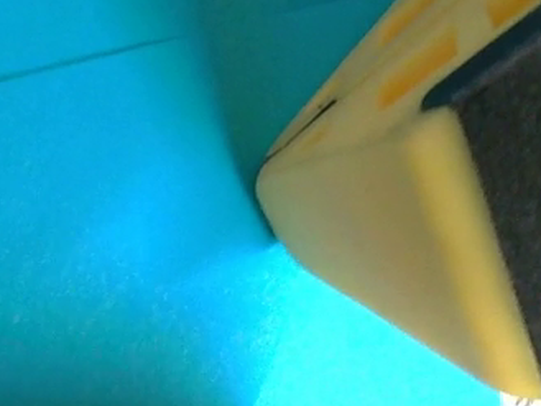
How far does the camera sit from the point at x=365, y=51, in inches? 3.4 inches from the camera.
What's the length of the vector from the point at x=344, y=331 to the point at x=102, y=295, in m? It comes to 0.041 meters.
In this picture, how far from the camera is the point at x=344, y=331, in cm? I'd say 10.0 centimeters.
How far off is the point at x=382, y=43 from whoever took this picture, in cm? Roughly 8.4 centimeters from the viewpoint.
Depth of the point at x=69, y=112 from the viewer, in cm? It's 7.4 centimeters away.
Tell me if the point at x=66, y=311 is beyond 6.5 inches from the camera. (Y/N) N
